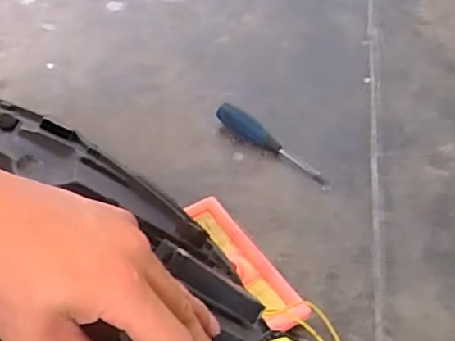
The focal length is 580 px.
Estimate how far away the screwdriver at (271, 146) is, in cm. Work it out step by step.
Edge pixels: (222, 104), (323, 185)
Actual span across the view ≈ 16.8 cm
Span in the image = √((323 - 222)² + (185 - 104)²) = 129 px
Distance = focal length × actual span / span in the image = 580 × 16.8 / 129 = 75.5 cm
